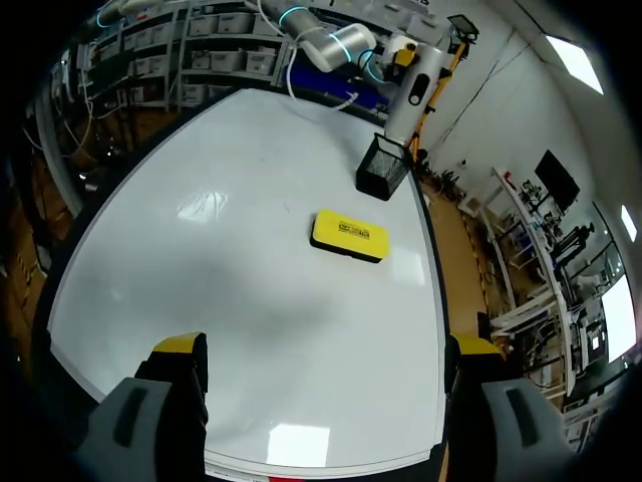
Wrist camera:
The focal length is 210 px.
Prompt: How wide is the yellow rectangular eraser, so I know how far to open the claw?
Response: about 5.4 cm

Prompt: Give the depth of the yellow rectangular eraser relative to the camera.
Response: about 28.1 cm

